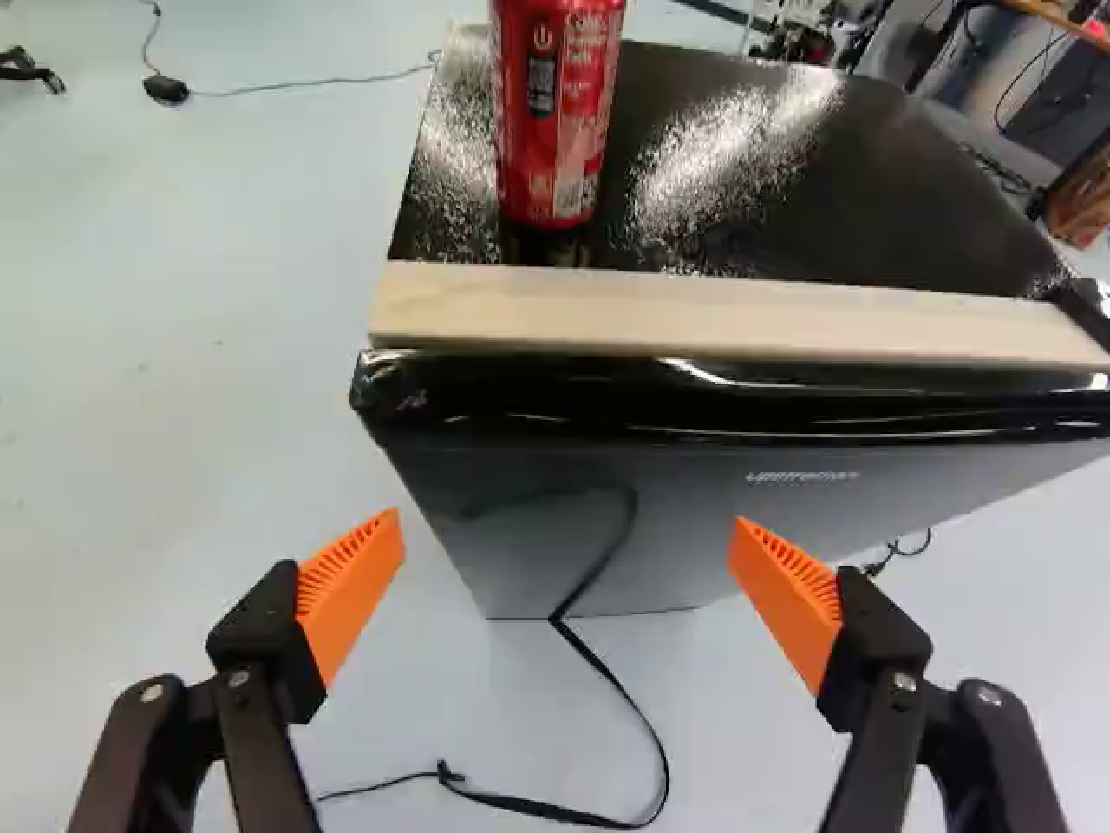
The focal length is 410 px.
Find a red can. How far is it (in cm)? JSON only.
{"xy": [552, 47], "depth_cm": 18.1}
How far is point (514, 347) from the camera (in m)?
0.208
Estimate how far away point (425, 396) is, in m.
0.203
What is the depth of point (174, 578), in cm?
78.9
